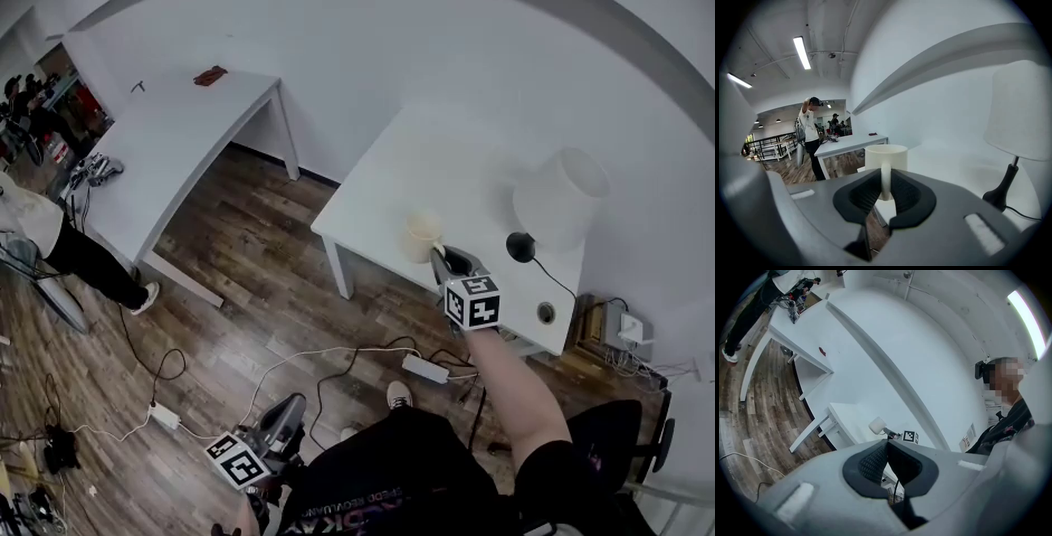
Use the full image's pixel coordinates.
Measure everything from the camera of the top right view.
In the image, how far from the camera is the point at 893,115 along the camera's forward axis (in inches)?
39.73

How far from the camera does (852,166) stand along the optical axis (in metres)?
1.717

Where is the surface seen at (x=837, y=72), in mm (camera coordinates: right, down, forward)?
(-1986, -2323, 2401)

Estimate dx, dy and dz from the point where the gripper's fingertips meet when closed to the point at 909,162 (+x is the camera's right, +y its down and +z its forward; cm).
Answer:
(14.0, 13.7, 33.6)

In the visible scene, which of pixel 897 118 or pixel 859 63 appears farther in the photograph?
pixel 859 63

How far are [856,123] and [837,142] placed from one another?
191.1 cm

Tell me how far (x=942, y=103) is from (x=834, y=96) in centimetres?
357.8

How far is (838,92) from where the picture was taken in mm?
2760

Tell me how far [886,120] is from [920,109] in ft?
1.890

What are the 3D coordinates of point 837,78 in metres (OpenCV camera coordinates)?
(-2.098, -2.234, 2.619)

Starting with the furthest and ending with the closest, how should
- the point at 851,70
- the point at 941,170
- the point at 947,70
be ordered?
the point at 851,70
the point at 947,70
the point at 941,170

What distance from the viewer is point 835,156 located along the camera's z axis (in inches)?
85.70

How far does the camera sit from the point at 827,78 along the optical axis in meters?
2.413

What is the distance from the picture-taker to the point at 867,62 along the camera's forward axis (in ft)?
3.780

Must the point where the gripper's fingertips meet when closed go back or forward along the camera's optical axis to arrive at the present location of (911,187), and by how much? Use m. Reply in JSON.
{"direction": "back", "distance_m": 0.040}

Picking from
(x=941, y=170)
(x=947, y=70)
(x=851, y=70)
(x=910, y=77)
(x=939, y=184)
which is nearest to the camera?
(x=939, y=184)

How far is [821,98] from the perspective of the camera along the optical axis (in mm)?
2445

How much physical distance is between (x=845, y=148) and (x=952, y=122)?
1.064 m

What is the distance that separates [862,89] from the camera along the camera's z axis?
57.82 inches

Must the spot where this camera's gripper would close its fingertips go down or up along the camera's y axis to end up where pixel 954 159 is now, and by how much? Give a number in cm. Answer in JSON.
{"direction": "down", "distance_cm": 12.2}

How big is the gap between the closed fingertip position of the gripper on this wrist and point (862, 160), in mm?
2116

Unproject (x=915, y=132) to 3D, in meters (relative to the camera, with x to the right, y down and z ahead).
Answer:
(0.283, 0.019, 0.740)

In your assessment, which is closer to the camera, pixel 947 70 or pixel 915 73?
pixel 947 70

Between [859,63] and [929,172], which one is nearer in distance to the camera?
[929,172]

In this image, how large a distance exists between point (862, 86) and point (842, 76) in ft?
7.280

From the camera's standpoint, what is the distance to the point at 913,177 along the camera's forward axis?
0.263ft

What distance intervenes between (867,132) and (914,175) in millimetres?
1958
